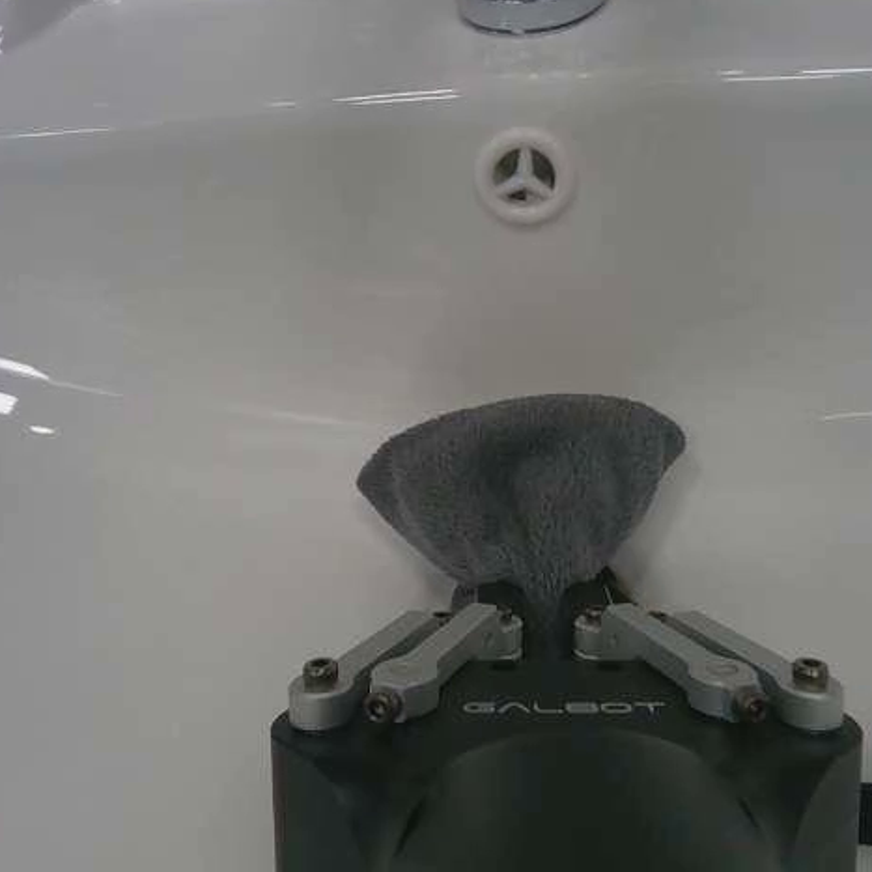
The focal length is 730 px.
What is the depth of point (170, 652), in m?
0.228
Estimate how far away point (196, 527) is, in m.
0.246
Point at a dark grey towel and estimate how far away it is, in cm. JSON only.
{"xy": [518, 490], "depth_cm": 18.7}
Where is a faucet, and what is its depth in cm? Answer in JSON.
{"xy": [508, 4], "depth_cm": 22.9}
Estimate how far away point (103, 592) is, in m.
0.237
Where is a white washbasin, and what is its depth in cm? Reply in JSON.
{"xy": [206, 238], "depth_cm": 24.1}
